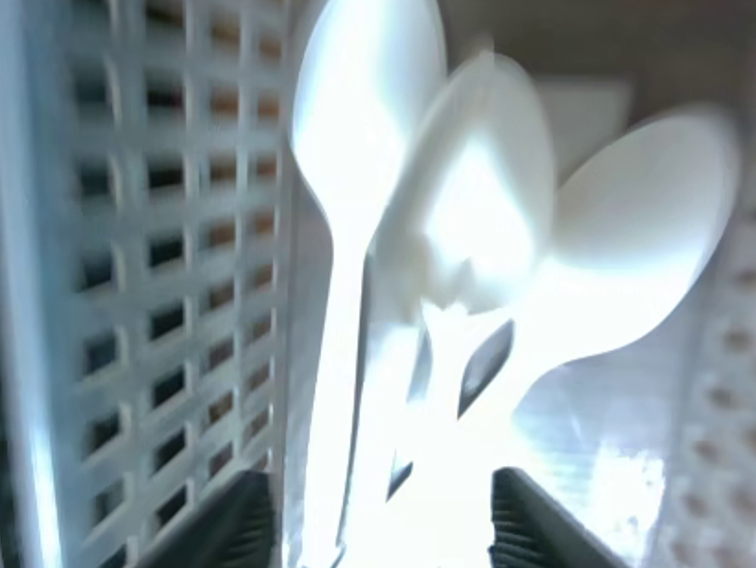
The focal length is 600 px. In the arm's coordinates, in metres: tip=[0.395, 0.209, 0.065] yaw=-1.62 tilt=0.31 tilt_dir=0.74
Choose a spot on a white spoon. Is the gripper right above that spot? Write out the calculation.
White spoon: at (373, 61)
Spot straight below the gripper: (428, 379)
Gap right in the image ≈ -0.013 m
Gap up in the image ≈ 0.078 m
Image right, in the arm's axes = (cos(yaw), sin(yaw)) = (cos(-1.62), sin(-1.62)) = (-0.049, -0.999)
Image up, in the arm's axes = (-sin(yaw), cos(yaw)) = (0.999, -0.049)
Move = gap right × image right + gap up × image up = -0.013 × (-0.049, -0.999) + 0.078 × (0.999, -0.049) = (0.079, 0.009) m
Target = tip + move = (0.395, 0.209) + (0.079, 0.009) = (0.474, 0.218) m
Length of the move = √(0.079² + 0.009²) = 0.080 m
Lined up (within 0.02 m)? 0.080 ≥ 0.02, so no
